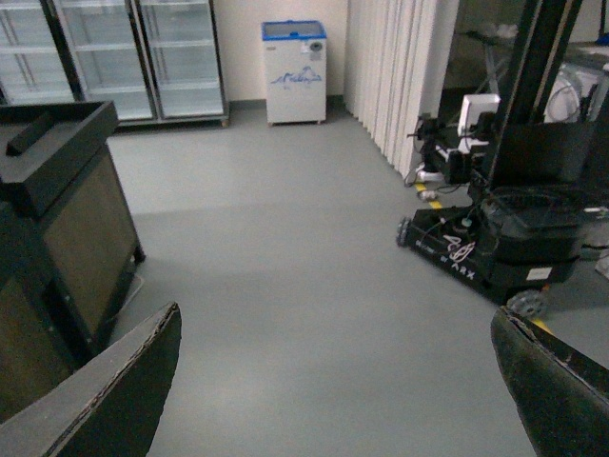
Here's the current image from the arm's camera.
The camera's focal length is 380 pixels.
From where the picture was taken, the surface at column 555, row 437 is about 7.9 centimeters away.
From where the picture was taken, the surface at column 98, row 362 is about 7.5 centimeters away.
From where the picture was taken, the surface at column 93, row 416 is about 6.5 centimeters away.
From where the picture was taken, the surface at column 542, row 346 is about 8.1 centimeters away.
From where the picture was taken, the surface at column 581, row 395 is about 7.2 centimeters away.
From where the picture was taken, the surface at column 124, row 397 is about 7.4 centimeters away.
